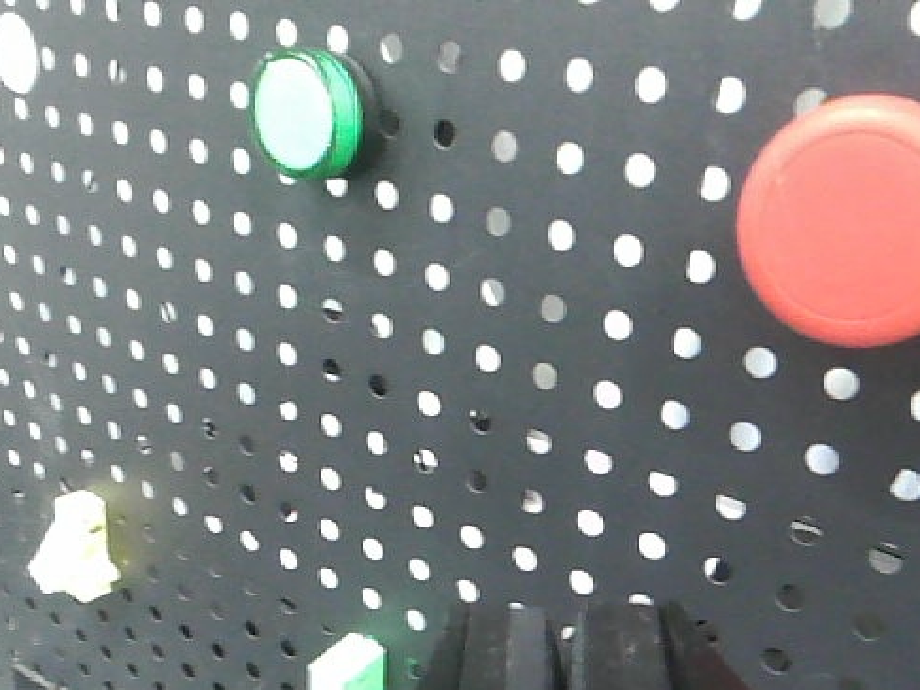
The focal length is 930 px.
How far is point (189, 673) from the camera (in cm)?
32.3
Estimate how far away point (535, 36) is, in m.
0.197
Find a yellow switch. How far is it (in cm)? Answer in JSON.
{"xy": [74, 566], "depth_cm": 31.9}
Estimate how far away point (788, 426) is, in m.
0.193
